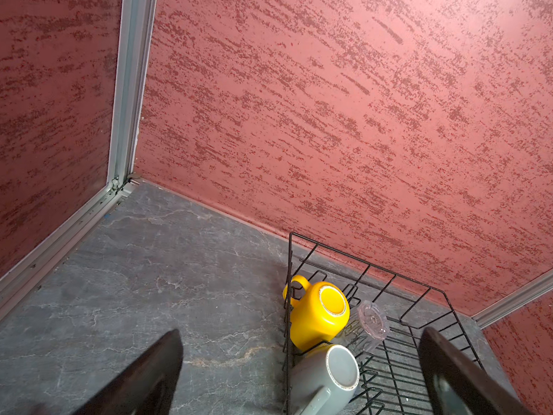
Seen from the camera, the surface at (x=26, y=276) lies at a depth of 39 cm.
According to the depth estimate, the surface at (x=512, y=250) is 62 cm from the camera.
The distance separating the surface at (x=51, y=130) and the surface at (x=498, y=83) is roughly 72 cm.
